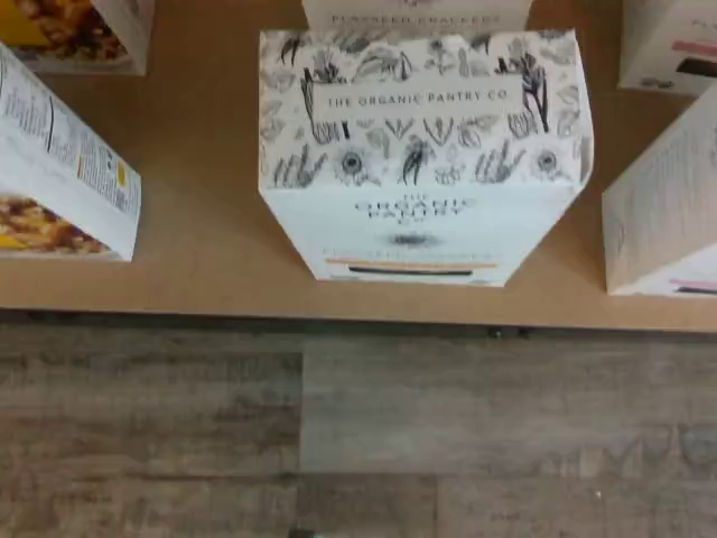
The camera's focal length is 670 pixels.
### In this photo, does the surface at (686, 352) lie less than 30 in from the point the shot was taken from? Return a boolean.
true

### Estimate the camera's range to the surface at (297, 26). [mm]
It's roughly 465 mm from the lens.

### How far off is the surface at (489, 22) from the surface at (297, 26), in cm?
It's about 15.3 cm.

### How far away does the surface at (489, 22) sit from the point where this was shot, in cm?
It's roughly 36.9 cm from the lens.

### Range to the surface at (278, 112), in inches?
Close to 10.0 in.

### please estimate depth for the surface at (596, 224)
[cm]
Its depth is about 42.8 cm.

